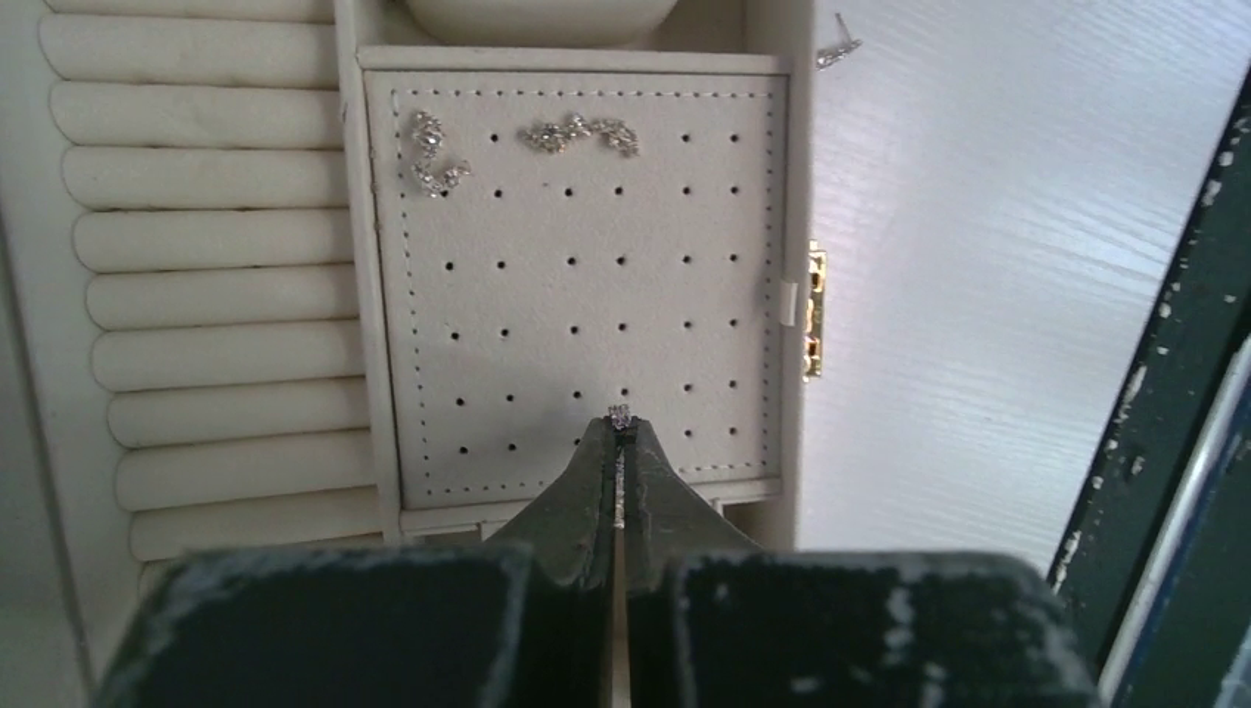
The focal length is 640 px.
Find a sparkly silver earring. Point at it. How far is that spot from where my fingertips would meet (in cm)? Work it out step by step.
Where the fingertips would meet: at (622, 431), depth: about 14.9 cm
Sparkly silver earring: at (549, 136), depth: about 14.2 cm
Forward = object depth - fingertip depth = 14.2 - 14.9 = -0.7 cm
Right of the fingertips: about -1.6 cm
Down from the fingertips: about -6.7 cm
Straight-line distance = sqrt(forward^2 + right^2 + down^2) = sqrt((-0.7)^2 + (-1.6)^2 + (-6.7)^2) = 6.9 cm
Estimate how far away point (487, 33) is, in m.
0.139
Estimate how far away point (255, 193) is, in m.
0.142
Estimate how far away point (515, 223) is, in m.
0.147
